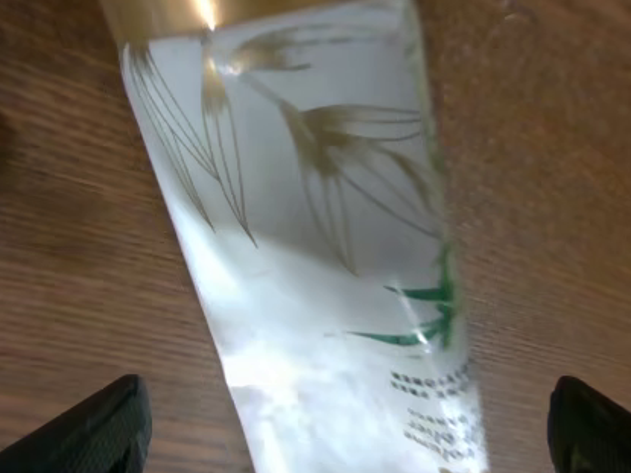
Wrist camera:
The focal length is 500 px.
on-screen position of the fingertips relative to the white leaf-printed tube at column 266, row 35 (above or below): below
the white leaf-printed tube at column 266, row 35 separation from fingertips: 7.5 cm
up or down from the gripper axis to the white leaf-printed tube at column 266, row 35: up
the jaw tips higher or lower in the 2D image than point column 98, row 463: higher
